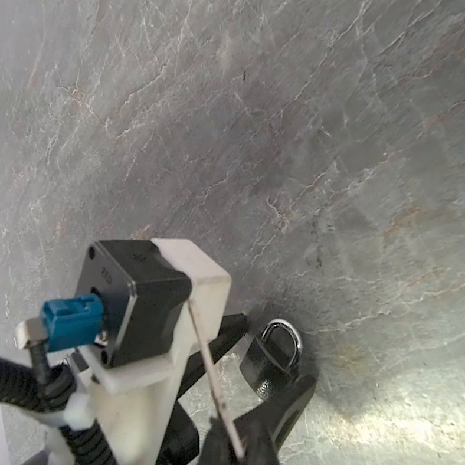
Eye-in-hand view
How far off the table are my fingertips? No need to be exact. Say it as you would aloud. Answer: one hundred twenty-five millimetres
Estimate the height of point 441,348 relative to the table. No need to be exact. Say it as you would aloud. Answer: zero millimetres
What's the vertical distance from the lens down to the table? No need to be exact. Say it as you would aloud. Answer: one hundred eighty-seven millimetres
